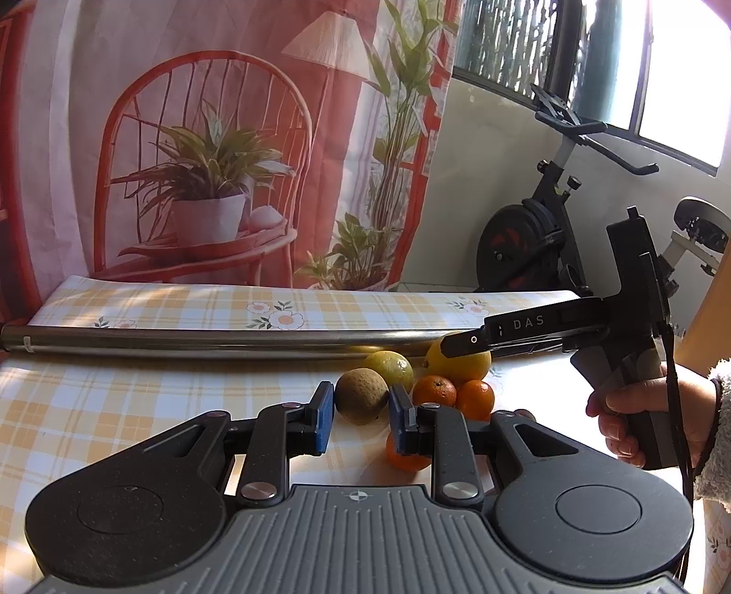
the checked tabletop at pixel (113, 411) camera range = 21.3 centimeters
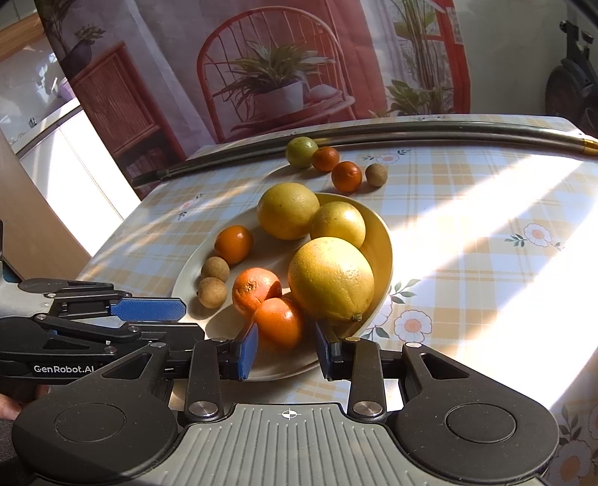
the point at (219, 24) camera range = 51.5 centimeters
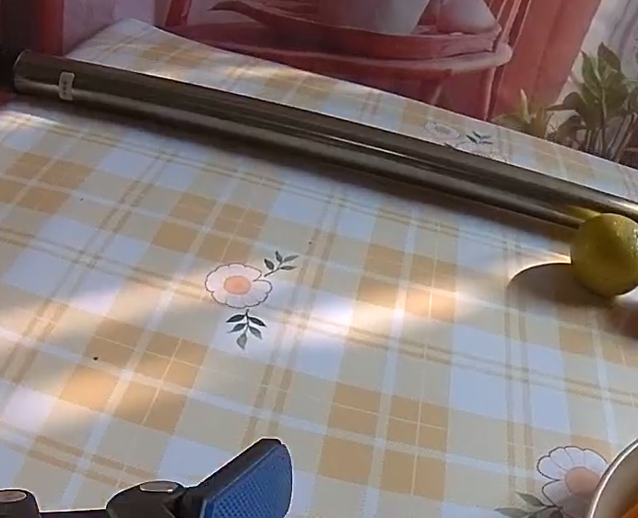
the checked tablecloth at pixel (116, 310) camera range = 29.9 centimeters
